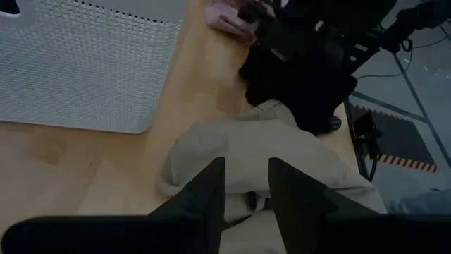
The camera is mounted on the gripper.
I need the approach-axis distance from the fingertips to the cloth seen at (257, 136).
12.0 cm
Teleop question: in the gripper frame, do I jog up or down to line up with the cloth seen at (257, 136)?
Down
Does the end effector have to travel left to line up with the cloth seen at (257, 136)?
No
